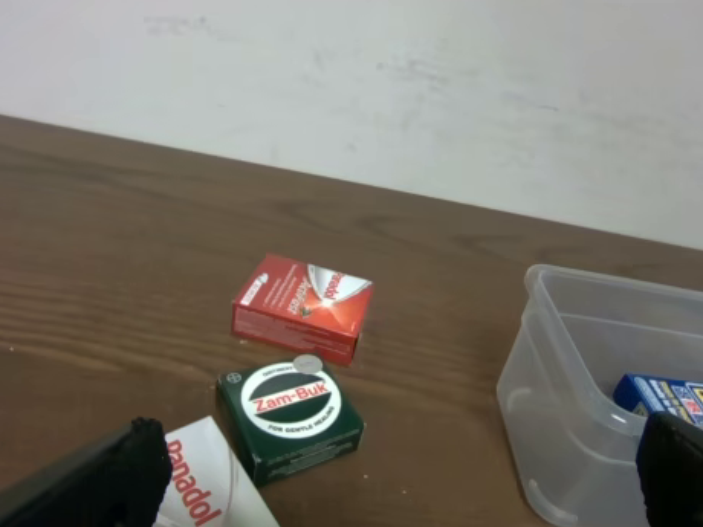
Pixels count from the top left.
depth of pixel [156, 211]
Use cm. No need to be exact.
roughly 47 centimetres
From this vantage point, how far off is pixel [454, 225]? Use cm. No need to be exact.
roughly 57 centimetres
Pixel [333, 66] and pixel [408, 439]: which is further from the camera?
pixel [333, 66]
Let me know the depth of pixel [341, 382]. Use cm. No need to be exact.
roughly 33 centimetres
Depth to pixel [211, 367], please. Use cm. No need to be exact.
roughly 33 centimetres
